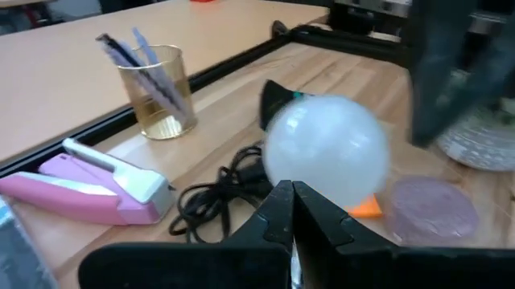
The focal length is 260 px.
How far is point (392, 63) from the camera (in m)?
0.511
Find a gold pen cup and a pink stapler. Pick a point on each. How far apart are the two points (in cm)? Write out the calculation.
Gold pen cup: at (163, 124), depth ~ 33.8 cm
Pink stapler: at (88, 187), depth ~ 23.5 cm
Offset across the image ~ 7.3 cm
Depth offset = 33.8 - 23.5 = 10.3 cm
Total distance = sqrt(offset across the image**2 + depth offset**2) = sqrt(7.3**2 + 10.3**2) = 12.6 cm
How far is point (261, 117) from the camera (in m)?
0.298
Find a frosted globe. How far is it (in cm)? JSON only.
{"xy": [326, 151], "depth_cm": 11.2}
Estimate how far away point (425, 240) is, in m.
0.194
